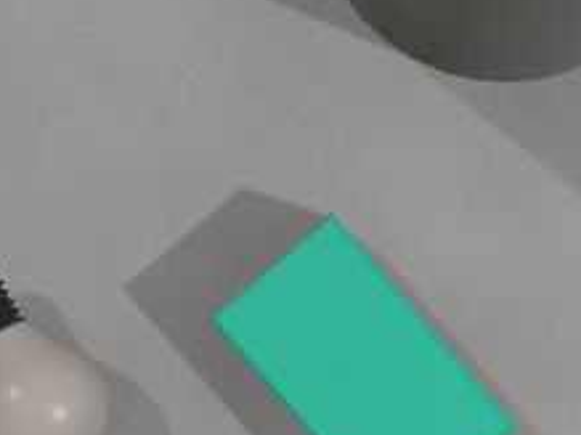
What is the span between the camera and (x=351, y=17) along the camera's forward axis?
0.784 feet

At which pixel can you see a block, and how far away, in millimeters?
(362, 372), 216 millimeters

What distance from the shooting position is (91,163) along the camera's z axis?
0.240 m

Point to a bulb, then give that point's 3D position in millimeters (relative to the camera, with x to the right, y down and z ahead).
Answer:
[22, 380], at (-46, 28, 215)

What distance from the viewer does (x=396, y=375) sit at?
216 millimetres

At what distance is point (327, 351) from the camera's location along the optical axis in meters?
0.216

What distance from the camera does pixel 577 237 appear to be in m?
0.235
